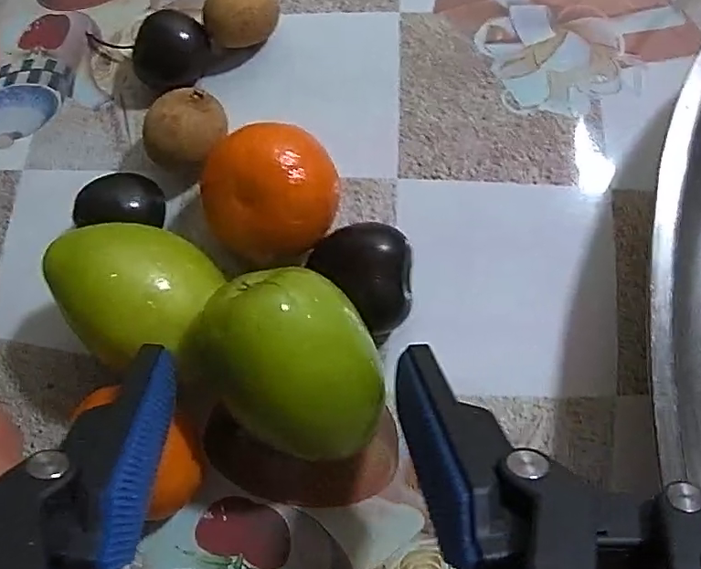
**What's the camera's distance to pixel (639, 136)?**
About 16.1 centimetres

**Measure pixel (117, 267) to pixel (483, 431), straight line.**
About 8.9 centimetres

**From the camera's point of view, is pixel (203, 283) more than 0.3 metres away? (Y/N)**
N

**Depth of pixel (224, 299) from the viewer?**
About 11.6 centimetres

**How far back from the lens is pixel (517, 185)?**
About 16.1 centimetres

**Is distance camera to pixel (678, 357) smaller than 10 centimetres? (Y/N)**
N

